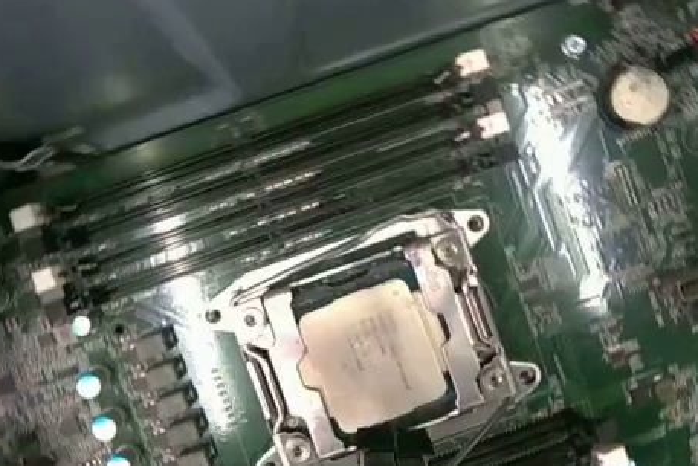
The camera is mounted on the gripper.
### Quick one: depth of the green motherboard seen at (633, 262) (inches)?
8.4 inches.

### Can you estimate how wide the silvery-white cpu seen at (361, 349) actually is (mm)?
49 millimeters.

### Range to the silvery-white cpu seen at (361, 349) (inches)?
7.9 inches.

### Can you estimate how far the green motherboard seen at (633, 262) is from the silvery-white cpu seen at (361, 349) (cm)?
10.1 centimeters.

